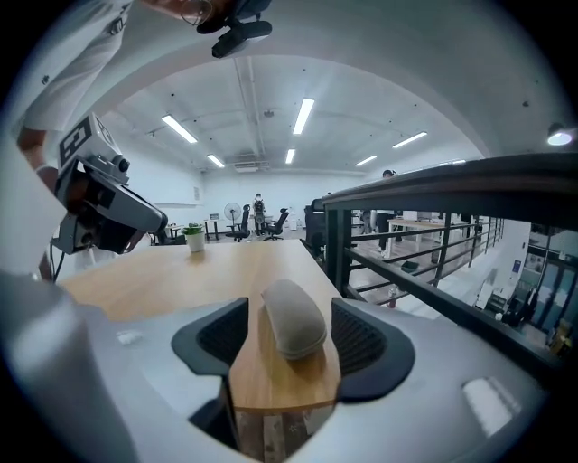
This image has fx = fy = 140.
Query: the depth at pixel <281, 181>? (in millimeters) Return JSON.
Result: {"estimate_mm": 5747}
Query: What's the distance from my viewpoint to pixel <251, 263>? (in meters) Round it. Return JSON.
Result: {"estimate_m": 0.51}
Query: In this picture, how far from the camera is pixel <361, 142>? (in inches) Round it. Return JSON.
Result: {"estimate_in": 171}
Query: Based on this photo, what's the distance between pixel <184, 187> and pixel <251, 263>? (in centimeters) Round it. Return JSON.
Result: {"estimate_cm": 559}
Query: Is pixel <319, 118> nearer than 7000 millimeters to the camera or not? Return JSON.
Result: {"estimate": true}
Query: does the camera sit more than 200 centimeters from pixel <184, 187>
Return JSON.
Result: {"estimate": true}
